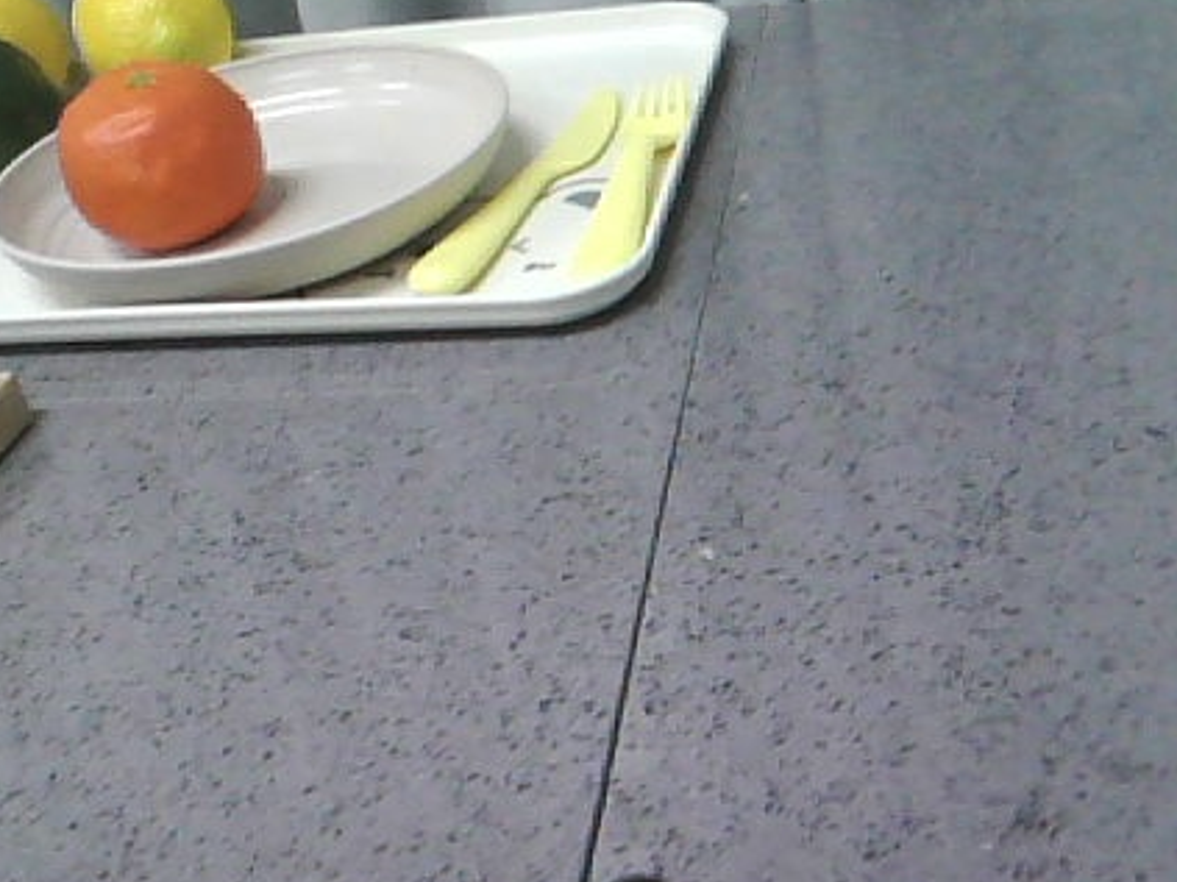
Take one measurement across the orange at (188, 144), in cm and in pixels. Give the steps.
Real size ≈ 6.8 cm
Edge pixels: (69, 184), (253, 123)
Size in the image = √((253 − 69)² + (184 − 123)²) = 194 px
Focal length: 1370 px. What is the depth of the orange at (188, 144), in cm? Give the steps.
Distance from the camera = focal length × real size / size in the image = 1370 × 6.8 / 194 = 48.0 cm
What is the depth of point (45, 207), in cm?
53.5
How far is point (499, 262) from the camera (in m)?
0.47
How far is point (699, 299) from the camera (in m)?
0.44
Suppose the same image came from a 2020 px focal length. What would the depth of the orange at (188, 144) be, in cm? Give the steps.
Distance from the camera = focal length × real size / size in the image = 2020 × 6.8 / 194 = 70.8 cm
